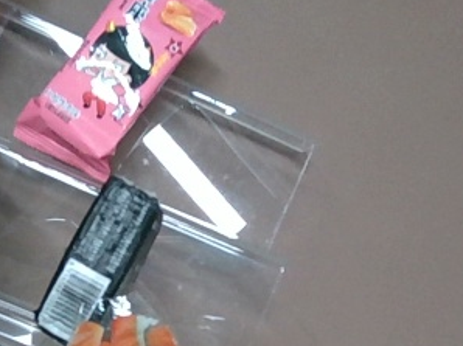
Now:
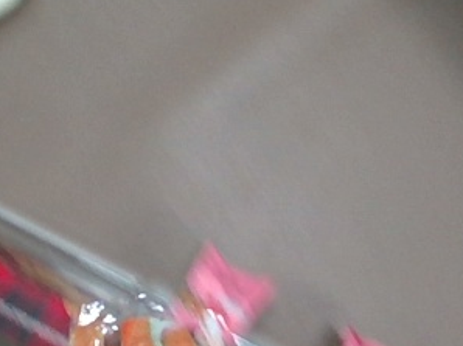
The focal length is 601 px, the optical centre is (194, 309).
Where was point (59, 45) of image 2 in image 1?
out of view
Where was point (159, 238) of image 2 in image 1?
out of view
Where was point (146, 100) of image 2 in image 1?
out of view
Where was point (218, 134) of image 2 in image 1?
out of view
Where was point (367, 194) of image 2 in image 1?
out of view
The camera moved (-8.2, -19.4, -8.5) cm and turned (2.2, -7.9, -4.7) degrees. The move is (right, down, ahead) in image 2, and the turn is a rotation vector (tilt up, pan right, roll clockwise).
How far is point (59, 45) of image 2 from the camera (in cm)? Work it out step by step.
Match in image 1: out of view, so can't triangulate
Depth by eye ~ 47.9 cm
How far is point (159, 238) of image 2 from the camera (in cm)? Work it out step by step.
Match in image 1: out of view, so can't triangulate
Depth by eye ~ 48.1 cm
